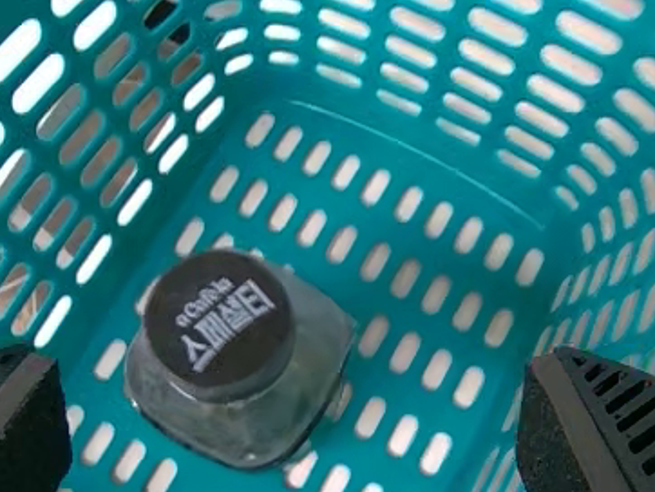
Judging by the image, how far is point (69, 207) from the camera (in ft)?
1.002

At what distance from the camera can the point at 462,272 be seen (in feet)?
1.208

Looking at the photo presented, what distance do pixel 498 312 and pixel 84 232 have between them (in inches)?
8.09

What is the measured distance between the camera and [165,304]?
0.618 feet

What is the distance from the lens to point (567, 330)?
0.305 meters

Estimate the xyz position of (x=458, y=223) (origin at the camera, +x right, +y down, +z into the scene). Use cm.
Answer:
(7.0, -1.1, 37.7)

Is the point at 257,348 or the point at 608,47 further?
the point at 608,47

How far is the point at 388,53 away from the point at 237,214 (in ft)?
0.368

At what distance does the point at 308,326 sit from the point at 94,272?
15.8 centimetres

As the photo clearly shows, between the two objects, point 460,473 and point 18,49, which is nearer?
point 18,49

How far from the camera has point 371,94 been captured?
14.70 inches

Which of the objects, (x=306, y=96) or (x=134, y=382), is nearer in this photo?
(x=134, y=382)

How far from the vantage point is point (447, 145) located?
1.230 feet

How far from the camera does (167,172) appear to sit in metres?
0.360

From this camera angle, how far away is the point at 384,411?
34.3 cm

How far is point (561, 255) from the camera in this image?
35.9 centimetres

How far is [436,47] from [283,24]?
0.255ft

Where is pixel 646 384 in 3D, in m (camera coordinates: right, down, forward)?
(0.047, 0.021, 0.102)

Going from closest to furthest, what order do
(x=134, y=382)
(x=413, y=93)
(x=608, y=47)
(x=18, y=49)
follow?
(x=134, y=382), (x=18, y=49), (x=608, y=47), (x=413, y=93)

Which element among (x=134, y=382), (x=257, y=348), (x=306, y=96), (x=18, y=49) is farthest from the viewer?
(x=306, y=96)

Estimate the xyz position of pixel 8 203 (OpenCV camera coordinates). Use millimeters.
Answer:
(-121, -16, 271)

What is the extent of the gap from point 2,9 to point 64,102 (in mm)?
54

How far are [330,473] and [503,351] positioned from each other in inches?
4.19
